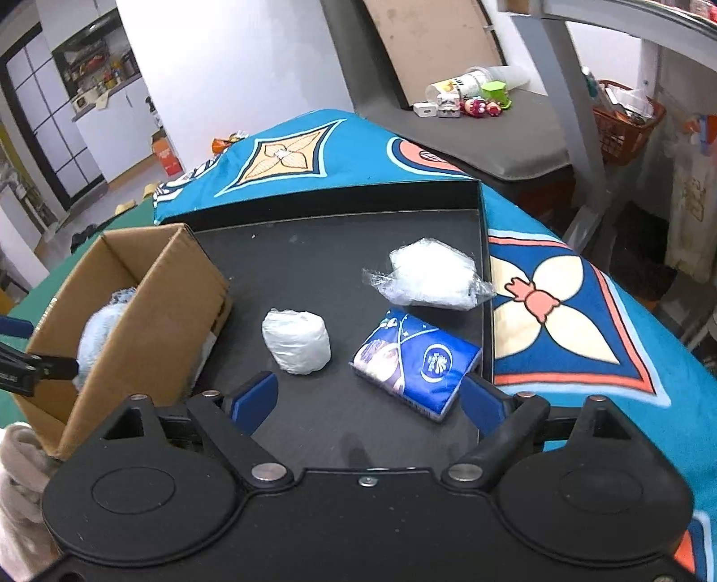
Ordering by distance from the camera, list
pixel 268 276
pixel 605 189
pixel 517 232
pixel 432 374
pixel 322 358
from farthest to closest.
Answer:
pixel 605 189
pixel 268 276
pixel 517 232
pixel 322 358
pixel 432 374

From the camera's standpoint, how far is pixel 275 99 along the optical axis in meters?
1.333

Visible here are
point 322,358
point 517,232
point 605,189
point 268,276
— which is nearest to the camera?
point 322,358

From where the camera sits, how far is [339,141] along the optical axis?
476 millimetres

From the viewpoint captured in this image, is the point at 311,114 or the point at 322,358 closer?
the point at 322,358

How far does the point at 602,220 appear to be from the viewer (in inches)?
20.10

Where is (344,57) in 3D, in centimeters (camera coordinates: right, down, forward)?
(-5.2, -50.6, 58.0)

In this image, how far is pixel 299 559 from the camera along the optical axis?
0.036 meters

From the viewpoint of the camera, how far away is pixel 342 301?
0.272 meters

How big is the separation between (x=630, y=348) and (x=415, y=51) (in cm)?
70.4

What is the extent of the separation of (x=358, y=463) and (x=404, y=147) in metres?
0.383

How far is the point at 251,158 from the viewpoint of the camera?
524 millimetres

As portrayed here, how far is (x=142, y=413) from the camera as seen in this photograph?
71 millimetres

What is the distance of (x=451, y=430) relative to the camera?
191 millimetres

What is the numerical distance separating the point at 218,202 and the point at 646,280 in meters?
0.725

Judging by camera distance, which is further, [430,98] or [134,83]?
[134,83]

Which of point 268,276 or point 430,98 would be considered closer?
point 268,276

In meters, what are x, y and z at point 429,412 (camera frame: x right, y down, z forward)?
(0.036, 0.070, 0.188)

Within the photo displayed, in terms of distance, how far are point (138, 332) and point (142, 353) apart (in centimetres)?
1.5

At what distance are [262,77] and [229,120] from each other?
0.822 feet

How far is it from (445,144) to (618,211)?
39.6 centimetres

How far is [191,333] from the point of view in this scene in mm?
231

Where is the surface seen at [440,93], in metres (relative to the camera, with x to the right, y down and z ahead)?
(0.142, -0.402, 0.570)
